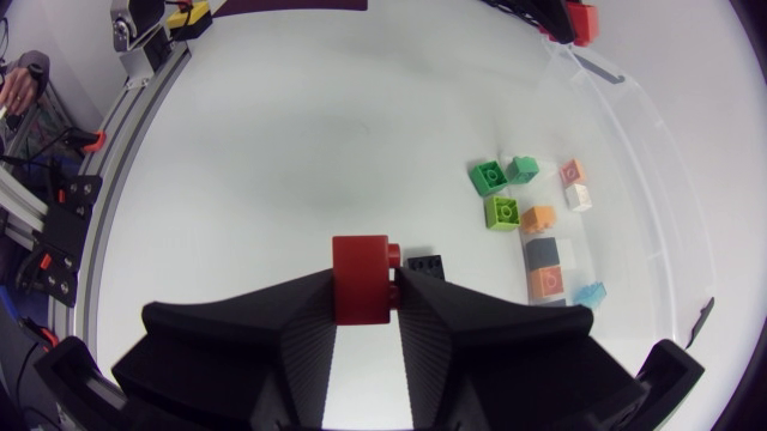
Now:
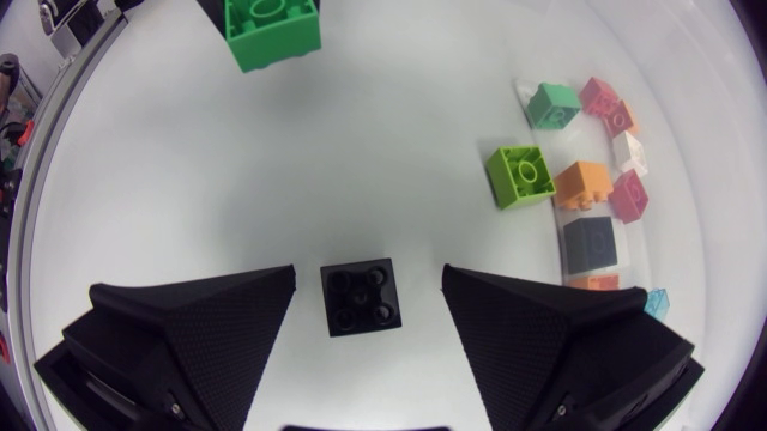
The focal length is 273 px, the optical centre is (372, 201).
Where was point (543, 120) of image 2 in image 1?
[515, 179]
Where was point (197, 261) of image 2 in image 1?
[318, 261]
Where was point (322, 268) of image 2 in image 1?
[405, 260]
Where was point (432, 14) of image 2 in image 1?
[448, 100]
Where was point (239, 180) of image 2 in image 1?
[343, 212]
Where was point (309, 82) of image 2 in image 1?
[378, 152]
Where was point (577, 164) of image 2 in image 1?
[533, 208]
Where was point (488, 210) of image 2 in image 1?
[481, 233]
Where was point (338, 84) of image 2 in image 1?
[396, 155]
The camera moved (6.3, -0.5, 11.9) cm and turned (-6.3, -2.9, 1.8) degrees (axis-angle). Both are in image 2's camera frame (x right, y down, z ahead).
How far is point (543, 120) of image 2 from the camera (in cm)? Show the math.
Match in image 1: (515, 179)
Lens distortion: too large to triangulate
Depth by eye: about 16.0 cm
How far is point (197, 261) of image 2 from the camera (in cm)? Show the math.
Match in image 1: (318, 261)
Lens distortion: too large to triangulate
Depth by eye: about 12.7 cm
